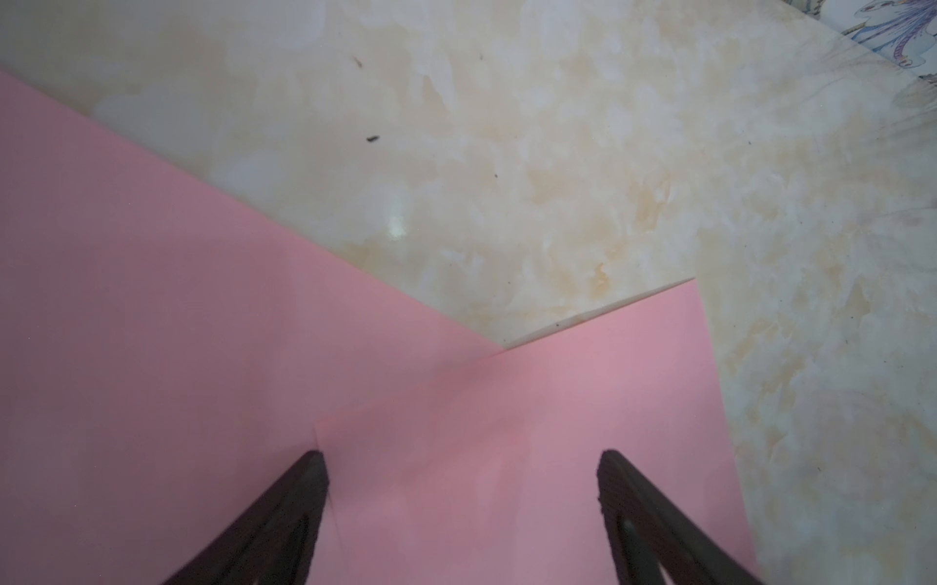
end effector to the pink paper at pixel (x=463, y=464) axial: 1.4 centimetres
